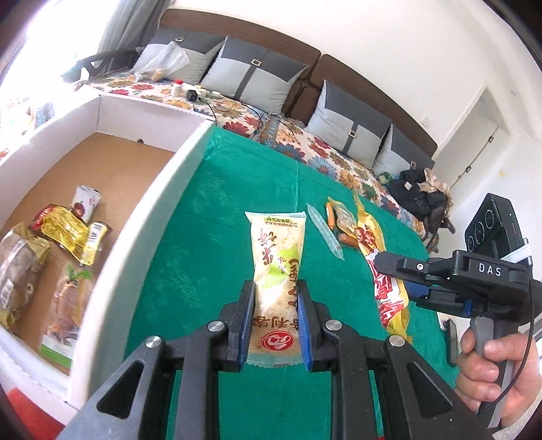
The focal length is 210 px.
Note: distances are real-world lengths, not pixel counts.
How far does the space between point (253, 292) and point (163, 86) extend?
127.6cm

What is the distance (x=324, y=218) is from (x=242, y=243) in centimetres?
24.8

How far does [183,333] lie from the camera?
0.211m

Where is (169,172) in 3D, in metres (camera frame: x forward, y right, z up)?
(0.224, -0.126, 0.074)

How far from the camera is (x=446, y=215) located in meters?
1.188

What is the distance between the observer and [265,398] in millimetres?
196

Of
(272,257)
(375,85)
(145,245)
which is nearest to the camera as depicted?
(272,257)

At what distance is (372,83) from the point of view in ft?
3.594

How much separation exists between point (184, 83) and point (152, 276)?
1.141 m

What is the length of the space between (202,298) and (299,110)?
4.592 ft

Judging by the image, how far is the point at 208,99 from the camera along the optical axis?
3.044ft

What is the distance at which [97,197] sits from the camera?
0.246 m

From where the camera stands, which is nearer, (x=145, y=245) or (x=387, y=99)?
(x=145, y=245)

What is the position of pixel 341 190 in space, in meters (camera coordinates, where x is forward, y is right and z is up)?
(0.676, 0.232, 0.147)

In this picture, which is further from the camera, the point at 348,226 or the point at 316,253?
the point at 348,226

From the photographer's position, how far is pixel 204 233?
0.318 metres

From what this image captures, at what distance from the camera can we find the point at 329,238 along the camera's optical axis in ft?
1.433

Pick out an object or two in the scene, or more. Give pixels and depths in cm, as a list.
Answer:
- white-walled box (142, 210): 17.5 cm
- green cloth (210, 237): 31.9 cm
- pale rice-cake packet (276, 270): 12.0 cm
- floral bedspread (305, 142): 104.7 cm
